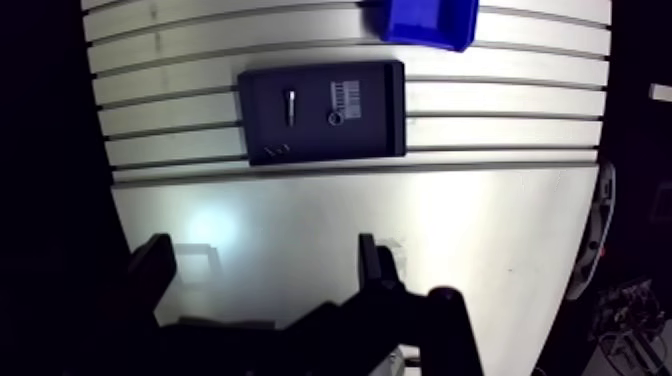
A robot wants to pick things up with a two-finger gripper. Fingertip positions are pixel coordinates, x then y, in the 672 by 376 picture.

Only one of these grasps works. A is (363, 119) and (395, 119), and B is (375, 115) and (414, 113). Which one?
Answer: B

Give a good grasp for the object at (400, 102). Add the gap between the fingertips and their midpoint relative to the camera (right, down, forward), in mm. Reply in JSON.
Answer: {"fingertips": [[378, 108], [410, 104]], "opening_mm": 43, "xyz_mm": [83, -120, 490]}

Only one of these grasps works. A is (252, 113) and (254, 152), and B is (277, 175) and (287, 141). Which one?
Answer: B

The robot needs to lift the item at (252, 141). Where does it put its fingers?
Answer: [[232, 86], [263, 100]]

